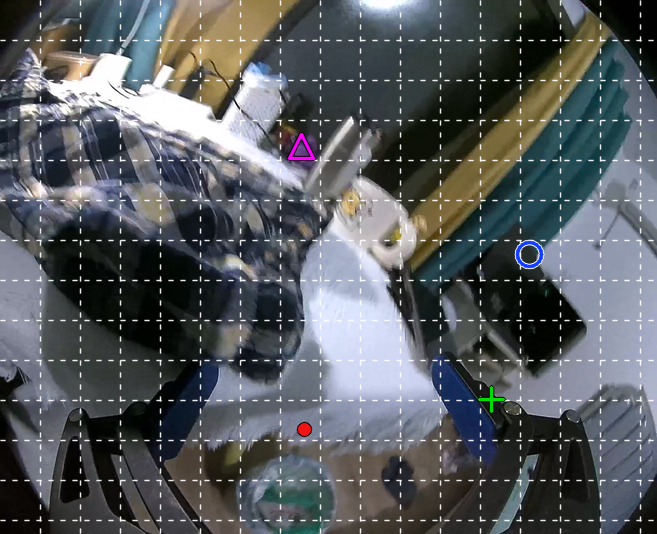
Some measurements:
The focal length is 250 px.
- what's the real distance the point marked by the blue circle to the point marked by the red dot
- 55.9 in.
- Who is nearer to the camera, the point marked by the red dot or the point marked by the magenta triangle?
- The point marked by the red dot.
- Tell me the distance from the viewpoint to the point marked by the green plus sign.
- 2.6 in.
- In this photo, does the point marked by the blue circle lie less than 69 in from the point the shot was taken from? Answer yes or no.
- Yes.
